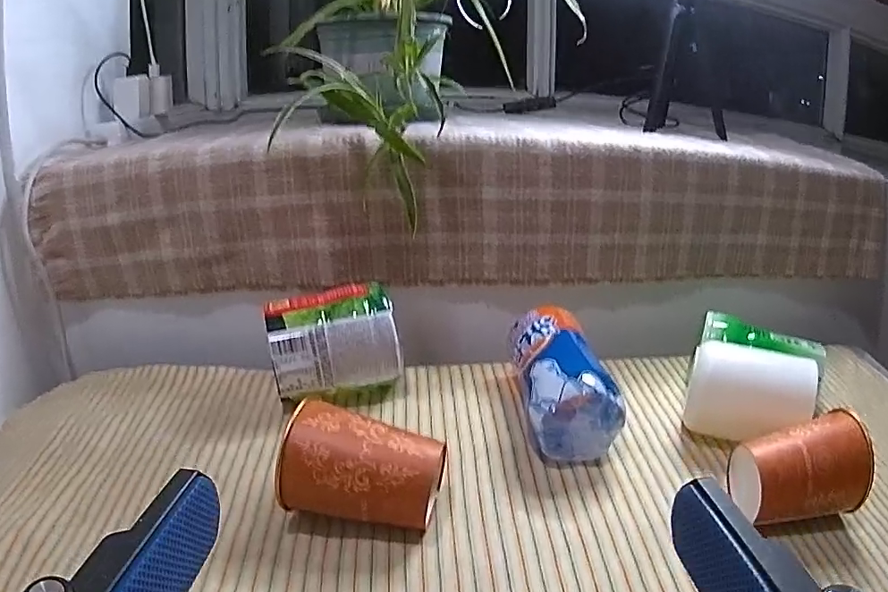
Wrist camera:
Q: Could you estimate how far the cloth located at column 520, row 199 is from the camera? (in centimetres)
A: 46.5cm
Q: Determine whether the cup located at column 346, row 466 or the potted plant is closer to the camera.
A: the cup
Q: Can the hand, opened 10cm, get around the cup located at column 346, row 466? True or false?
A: true
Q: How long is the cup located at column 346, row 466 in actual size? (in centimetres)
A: 9.0cm
